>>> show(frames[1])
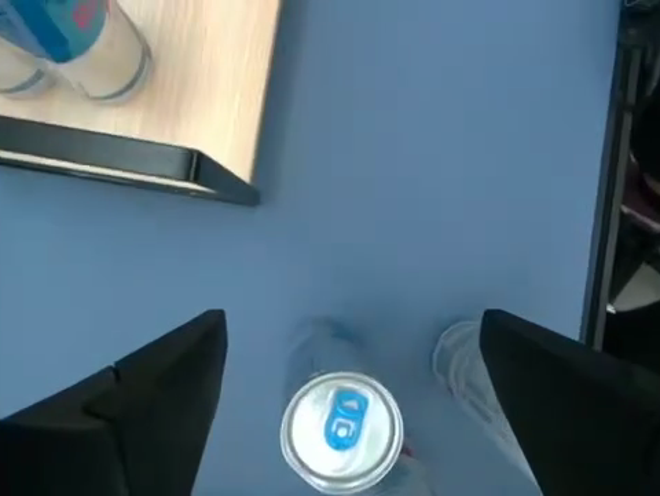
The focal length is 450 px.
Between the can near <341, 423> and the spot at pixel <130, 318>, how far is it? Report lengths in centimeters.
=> 19.1
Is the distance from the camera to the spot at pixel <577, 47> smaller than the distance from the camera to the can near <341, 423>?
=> no
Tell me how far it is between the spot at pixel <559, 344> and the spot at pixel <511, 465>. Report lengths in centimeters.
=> 29.4
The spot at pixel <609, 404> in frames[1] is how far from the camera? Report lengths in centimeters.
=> 6.8
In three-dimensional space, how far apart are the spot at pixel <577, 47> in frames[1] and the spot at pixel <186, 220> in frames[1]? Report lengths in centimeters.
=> 29.8
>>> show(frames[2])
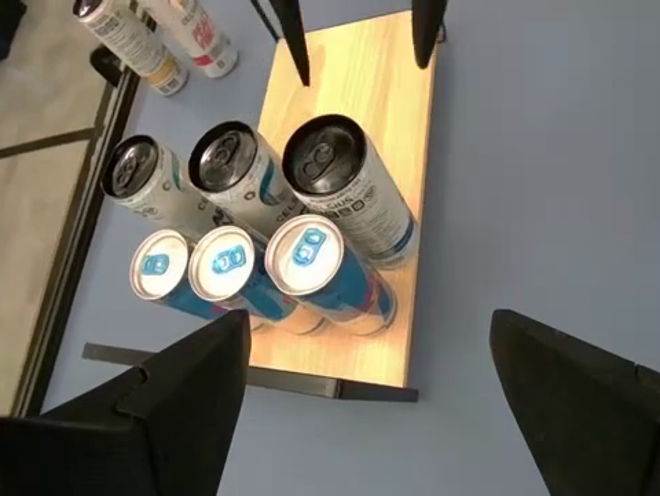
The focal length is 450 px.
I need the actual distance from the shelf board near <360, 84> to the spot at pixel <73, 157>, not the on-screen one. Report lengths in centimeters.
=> 211.6
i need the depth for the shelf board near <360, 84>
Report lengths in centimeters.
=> 45.9
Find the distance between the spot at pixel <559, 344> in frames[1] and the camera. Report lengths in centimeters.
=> 8.5
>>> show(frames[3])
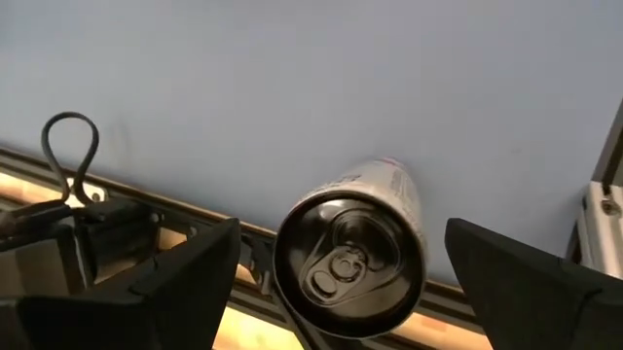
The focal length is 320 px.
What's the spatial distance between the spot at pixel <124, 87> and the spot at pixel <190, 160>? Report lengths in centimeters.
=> 9.9
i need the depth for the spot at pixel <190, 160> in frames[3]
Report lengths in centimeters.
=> 27.6
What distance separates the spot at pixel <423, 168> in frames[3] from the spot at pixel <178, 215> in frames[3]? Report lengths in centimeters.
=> 21.0
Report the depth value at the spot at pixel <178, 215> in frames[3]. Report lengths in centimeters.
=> 27.9
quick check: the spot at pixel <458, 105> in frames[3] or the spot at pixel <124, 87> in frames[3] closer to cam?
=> spot at pixel <458, 105> in frames[3]
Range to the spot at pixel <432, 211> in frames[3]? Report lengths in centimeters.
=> 21.7
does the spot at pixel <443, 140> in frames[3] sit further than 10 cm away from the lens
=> yes
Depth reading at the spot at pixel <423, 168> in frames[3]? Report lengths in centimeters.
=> 21.5
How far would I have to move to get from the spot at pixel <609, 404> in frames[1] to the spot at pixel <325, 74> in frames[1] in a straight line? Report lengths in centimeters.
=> 27.9
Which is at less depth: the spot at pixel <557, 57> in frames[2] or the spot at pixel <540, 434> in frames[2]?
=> spot at pixel <540, 434> in frames[2]
